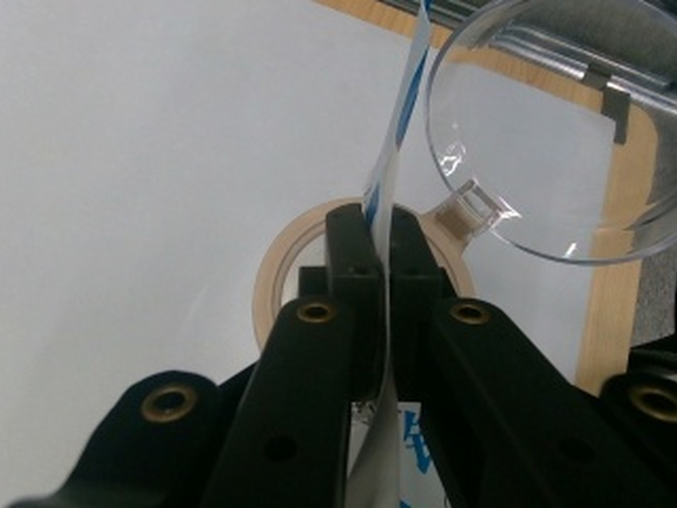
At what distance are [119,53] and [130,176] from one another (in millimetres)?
80

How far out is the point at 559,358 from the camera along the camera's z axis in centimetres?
26.7

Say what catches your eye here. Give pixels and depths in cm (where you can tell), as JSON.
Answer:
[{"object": "tape roll", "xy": [284, 278], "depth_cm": 16.0}, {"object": "clear plastic cup", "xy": [589, 117]}]

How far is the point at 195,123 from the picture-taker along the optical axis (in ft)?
0.878

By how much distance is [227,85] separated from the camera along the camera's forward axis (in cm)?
27.7

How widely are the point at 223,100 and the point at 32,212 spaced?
122 millimetres

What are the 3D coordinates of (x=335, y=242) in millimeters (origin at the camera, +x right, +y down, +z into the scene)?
(-1, -3, 102)

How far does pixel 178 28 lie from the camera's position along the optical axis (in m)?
0.282

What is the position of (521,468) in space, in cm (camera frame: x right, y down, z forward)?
(2.0, 2.4, 5.1)

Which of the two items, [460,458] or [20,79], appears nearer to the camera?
[460,458]

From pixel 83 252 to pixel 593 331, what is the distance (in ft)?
0.972

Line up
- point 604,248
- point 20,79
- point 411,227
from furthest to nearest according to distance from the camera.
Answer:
point 20,79, point 604,248, point 411,227

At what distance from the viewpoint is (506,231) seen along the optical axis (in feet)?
0.503

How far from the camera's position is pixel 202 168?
26.1 cm

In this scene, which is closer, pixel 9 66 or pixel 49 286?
pixel 49 286

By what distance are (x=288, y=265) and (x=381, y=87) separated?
0.583 feet

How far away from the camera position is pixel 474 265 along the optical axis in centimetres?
27.2

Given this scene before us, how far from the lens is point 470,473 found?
0.064m
